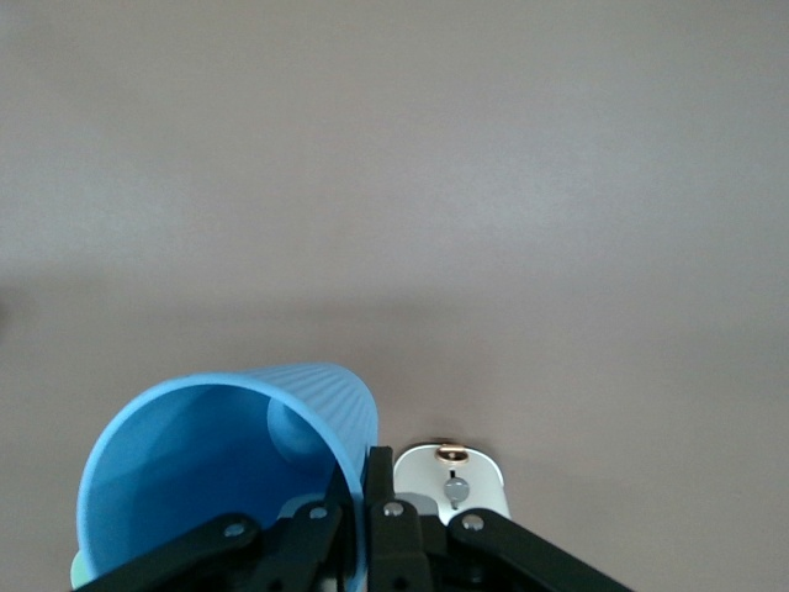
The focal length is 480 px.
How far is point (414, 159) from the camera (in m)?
0.55
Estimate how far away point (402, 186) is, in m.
0.56
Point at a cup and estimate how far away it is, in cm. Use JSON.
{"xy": [204, 447], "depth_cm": 17.9}
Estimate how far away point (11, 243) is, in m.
0.62
